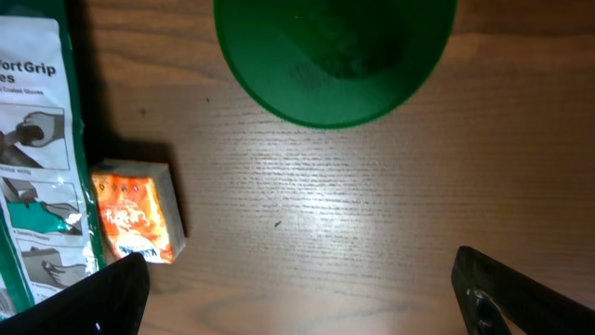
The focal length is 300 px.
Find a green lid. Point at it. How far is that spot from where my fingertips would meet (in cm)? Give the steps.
Where the fingertips would meet: at (294, 276), depth ≈ 9.5 cm
Green lid: at (331, 60), depth ≈ 8.7 cm
Ahead = object depth - fingertip depth = 8.7 - 9.5 = -0.8 cm
Right of the fingertips ≈ 1.1 cm
Down from the fingertips ≈ -6.6 cm
Straight-line distance = sqrt(ahead^2 + right^2 + down^2) = sqrt((-0.8)^2 + 1.1^2 + (-6.6)^2) = 6.7 cm
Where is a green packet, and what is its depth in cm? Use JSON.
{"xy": [50, 238], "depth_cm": 20.3}
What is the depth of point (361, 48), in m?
0.09
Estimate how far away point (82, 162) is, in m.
0.19
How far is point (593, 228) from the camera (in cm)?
18.7
